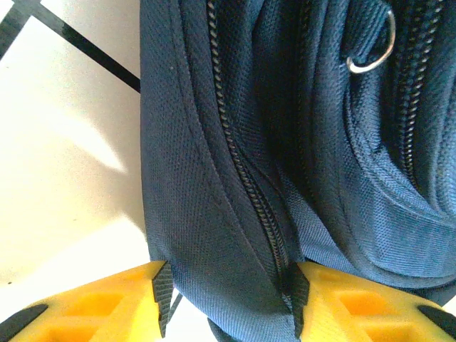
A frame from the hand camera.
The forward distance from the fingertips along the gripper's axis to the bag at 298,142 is 1.8 centimeters.
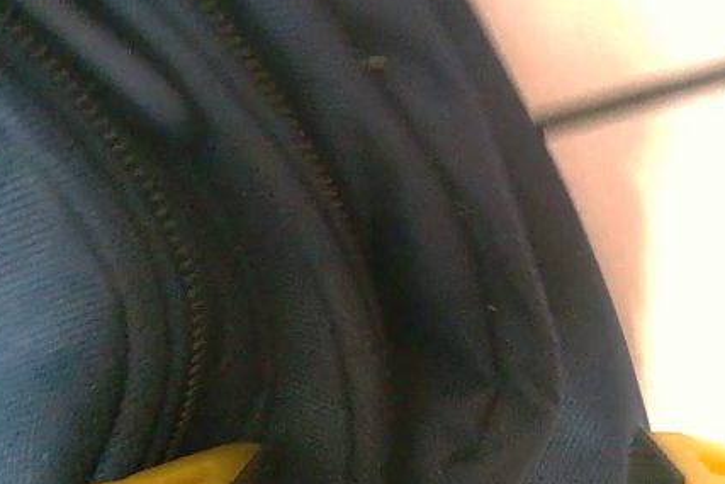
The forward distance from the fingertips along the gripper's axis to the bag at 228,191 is 1.6 centimeters.
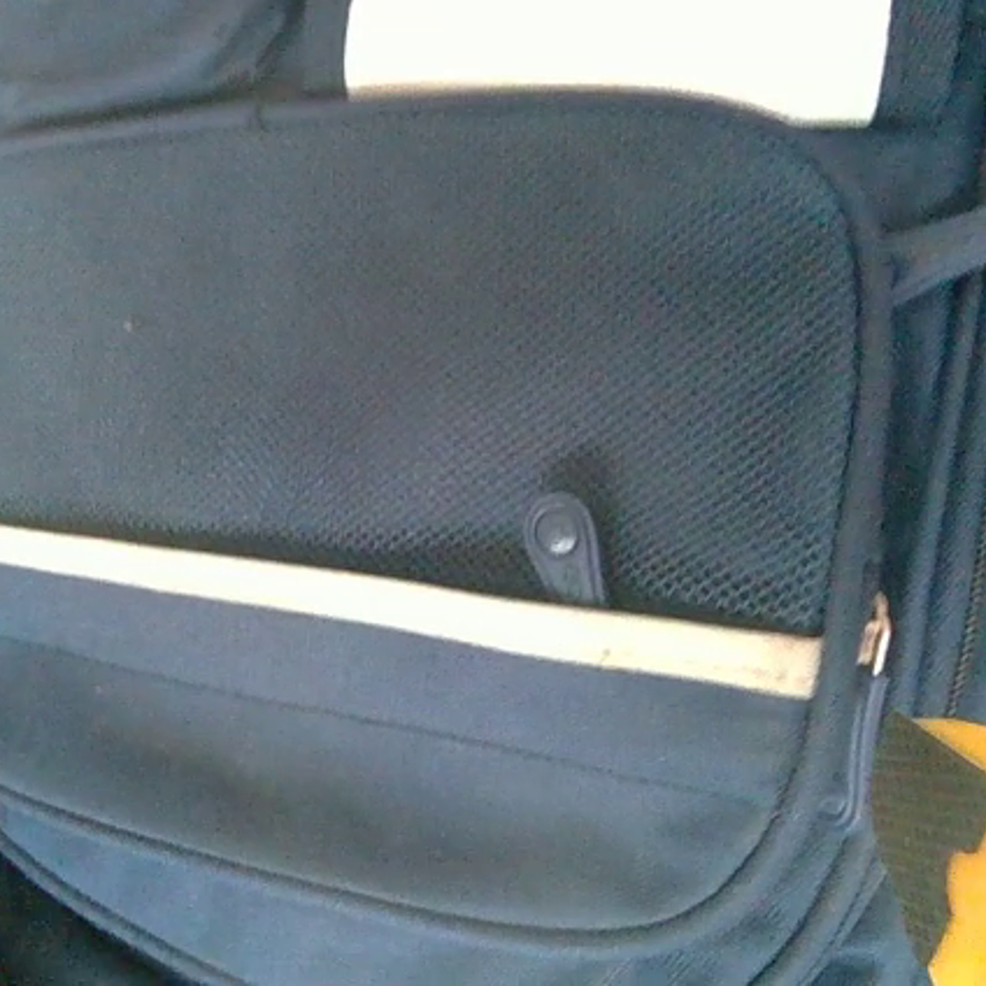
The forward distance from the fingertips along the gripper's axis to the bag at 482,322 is 9.9 centimeters.
